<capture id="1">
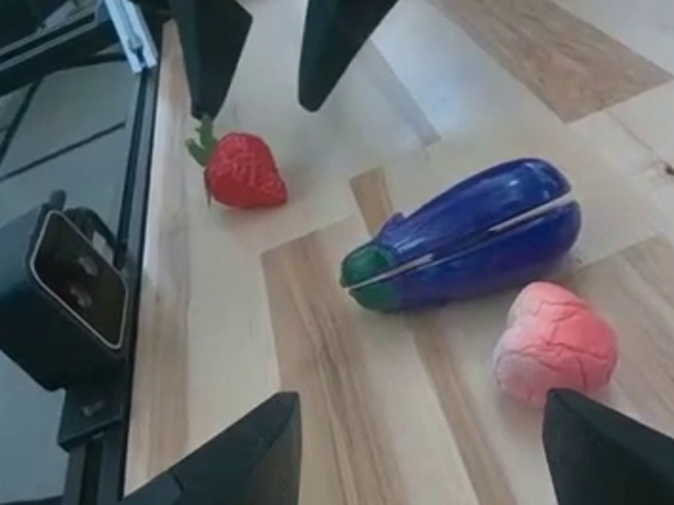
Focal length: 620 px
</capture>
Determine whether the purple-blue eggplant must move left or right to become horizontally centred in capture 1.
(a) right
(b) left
b
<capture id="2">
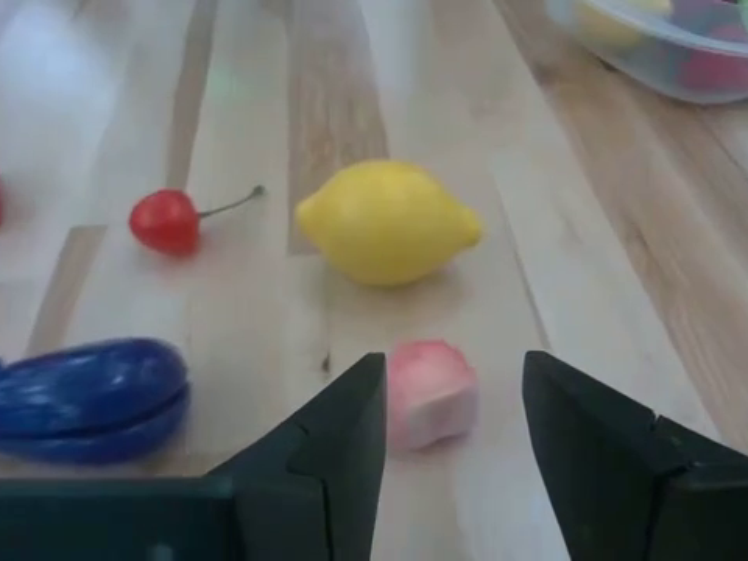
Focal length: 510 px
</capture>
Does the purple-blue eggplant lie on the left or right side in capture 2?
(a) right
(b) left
b
